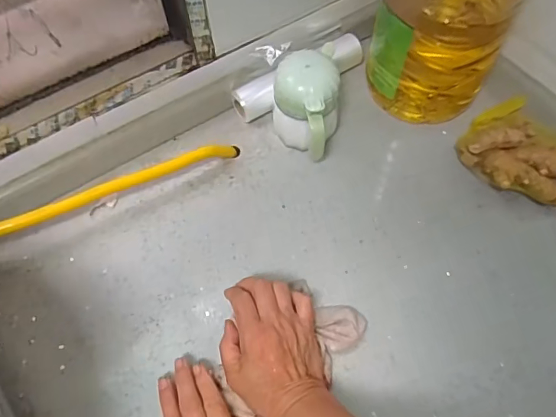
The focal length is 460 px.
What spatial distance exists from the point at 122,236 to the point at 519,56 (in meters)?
0.571

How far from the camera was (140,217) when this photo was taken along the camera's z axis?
57.2 centimetres

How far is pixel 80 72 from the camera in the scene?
535mm

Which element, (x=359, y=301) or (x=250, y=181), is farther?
(x=250, y=181)

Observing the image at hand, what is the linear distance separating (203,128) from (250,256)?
0.681 feet

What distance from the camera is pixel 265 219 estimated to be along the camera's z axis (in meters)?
0.572

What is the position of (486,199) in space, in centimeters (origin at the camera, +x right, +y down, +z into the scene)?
(27.0, -1.1, 58.8)

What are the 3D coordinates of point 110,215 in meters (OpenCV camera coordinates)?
(-0.211, 0.009, 0.573)

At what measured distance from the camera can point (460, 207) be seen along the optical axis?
58.3 cm

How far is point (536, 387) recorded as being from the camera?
0.470 m

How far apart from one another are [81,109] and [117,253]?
0.569ft

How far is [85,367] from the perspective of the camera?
0.486 meters

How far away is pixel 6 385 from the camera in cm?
47.2

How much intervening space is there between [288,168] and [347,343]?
0.238 metres

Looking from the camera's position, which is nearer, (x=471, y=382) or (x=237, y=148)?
(x=471, y=382)

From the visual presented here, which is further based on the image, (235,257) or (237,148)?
(237,148)

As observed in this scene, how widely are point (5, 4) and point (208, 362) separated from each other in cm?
56.9

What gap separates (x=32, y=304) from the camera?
1.709 ft

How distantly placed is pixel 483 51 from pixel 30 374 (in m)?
0.636

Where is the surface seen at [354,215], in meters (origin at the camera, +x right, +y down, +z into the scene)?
(0.096, 0.009, 0.568)

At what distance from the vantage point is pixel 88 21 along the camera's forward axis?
593 millimetres
